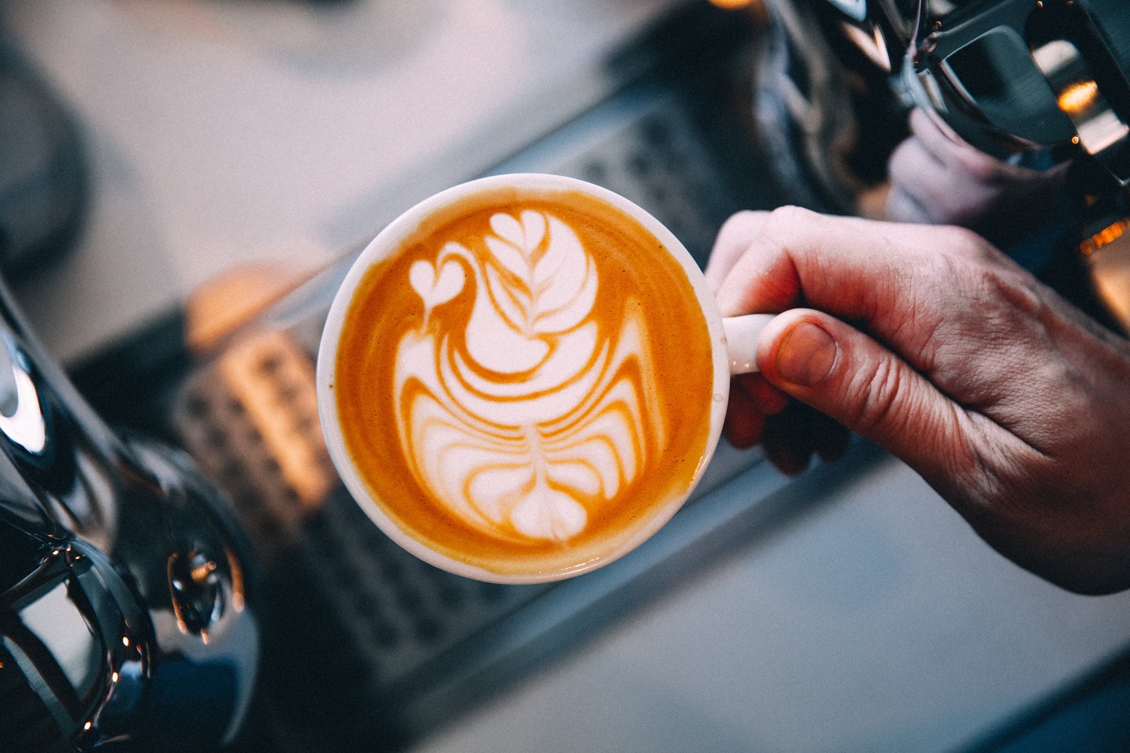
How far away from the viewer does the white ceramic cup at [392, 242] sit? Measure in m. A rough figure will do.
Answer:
~0.18 metres
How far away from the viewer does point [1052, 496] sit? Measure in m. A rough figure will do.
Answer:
~0.20 metres
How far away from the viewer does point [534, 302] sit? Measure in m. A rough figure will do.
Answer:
~0.19 metres
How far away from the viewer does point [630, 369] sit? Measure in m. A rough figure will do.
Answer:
~0.19 metres
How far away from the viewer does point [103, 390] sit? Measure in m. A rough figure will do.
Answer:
~0.24 metres
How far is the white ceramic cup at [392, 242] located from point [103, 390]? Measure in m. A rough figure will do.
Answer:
~0.12 metres
